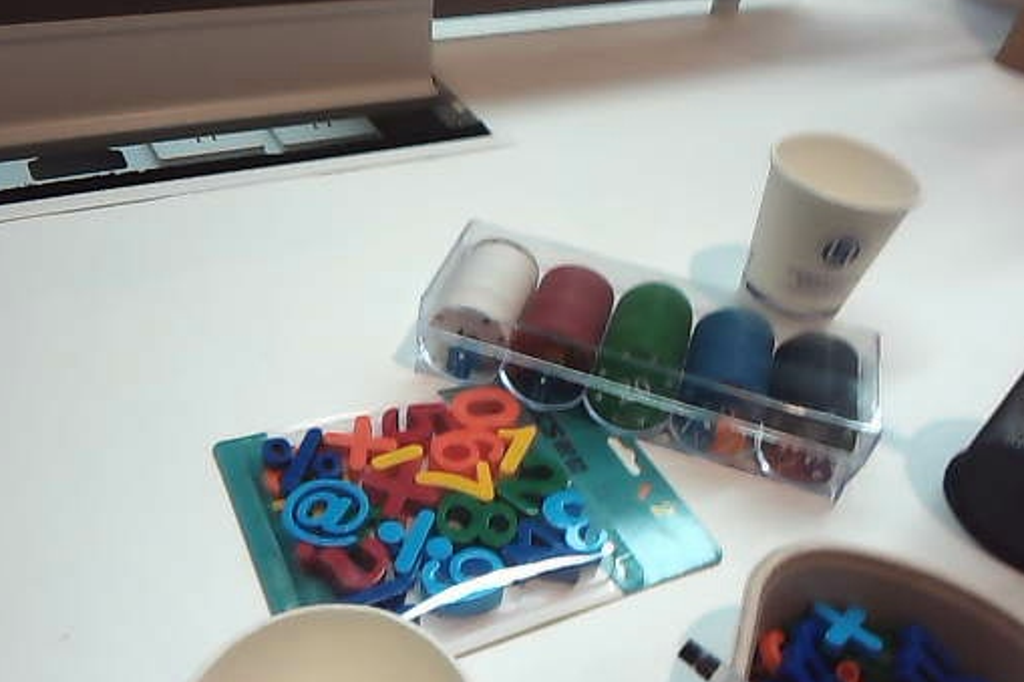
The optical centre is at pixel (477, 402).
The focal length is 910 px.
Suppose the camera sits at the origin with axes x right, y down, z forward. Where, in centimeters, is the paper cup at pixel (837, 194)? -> (18.8, -10.9, 48.0)
